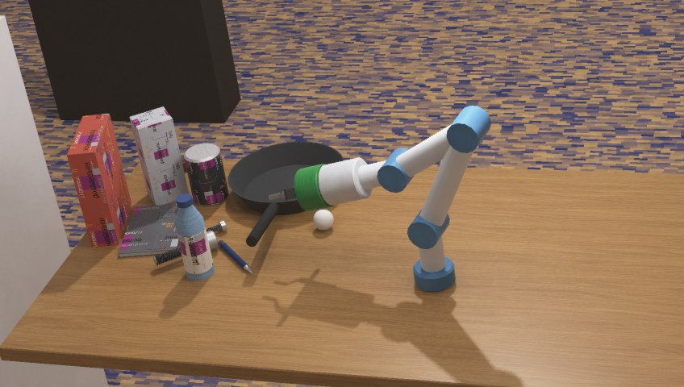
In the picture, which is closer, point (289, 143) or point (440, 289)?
point (440, 289)

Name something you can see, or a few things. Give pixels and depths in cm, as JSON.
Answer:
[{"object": "marker", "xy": [234, 255], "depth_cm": 267.1}, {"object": "can", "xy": [206, 174], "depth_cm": 282.0}]

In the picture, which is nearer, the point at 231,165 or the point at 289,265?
the point at 289,265

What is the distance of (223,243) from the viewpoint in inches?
106.84

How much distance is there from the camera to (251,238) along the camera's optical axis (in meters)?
2.604

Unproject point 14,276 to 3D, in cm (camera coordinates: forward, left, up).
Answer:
(306.2, 71.3, -18.2)

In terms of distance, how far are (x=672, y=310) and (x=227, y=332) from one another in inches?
30.22

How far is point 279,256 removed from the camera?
2669mm

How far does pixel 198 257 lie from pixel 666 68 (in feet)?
8.879

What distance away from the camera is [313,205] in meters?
2.528

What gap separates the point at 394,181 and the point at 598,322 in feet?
1.390

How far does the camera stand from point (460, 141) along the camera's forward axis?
2.309 m

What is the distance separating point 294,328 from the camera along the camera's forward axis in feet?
8.097

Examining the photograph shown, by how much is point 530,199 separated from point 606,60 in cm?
237.5

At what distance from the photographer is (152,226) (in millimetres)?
2804

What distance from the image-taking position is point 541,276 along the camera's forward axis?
8.214 ft

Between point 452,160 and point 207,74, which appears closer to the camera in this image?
point 452,160

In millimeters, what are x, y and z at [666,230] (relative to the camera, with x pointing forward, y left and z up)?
(2574, -593, -67)
